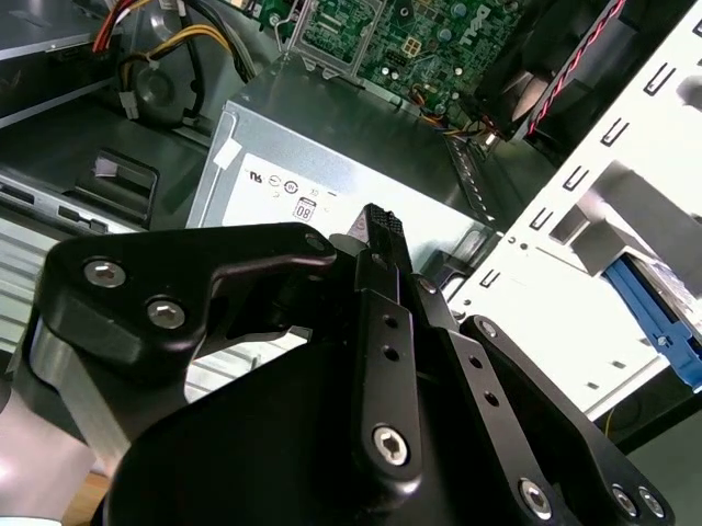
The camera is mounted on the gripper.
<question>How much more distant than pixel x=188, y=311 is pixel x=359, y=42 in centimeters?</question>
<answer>21.5</answer>
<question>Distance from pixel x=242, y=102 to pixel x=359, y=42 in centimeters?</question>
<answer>13.5</answer>
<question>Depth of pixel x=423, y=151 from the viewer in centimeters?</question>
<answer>26.2</answer>
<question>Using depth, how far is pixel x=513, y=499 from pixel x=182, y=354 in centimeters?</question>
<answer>5.4</answer>
